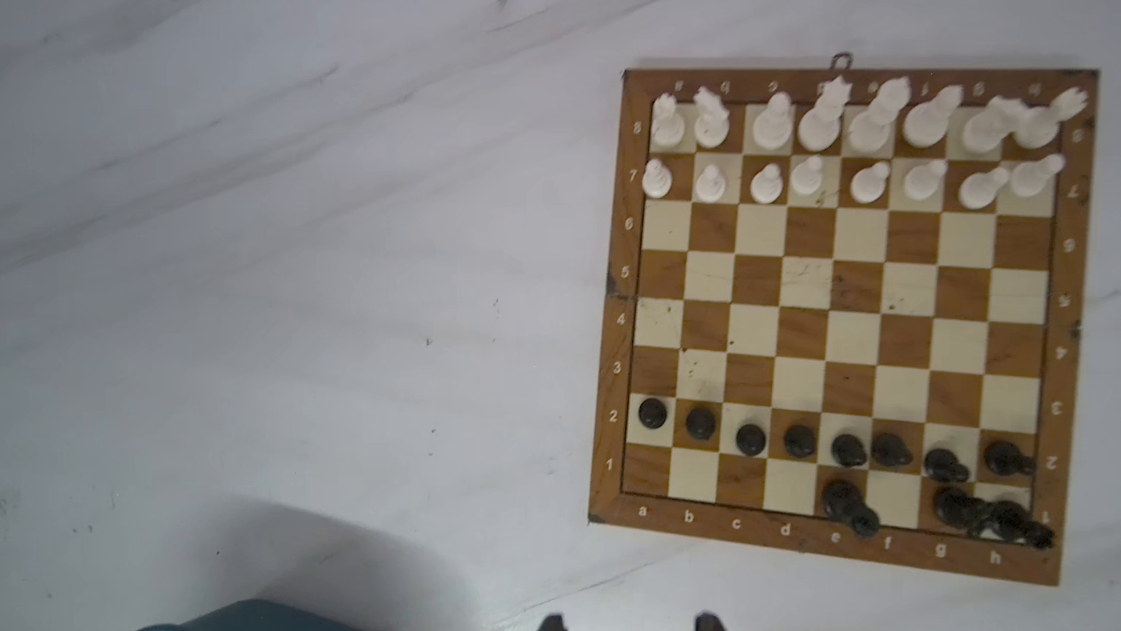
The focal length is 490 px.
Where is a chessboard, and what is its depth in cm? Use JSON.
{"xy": [847, 273], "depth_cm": 25.7}
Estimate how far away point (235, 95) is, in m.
0.334
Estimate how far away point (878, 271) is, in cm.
25.5
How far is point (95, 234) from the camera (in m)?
0.350
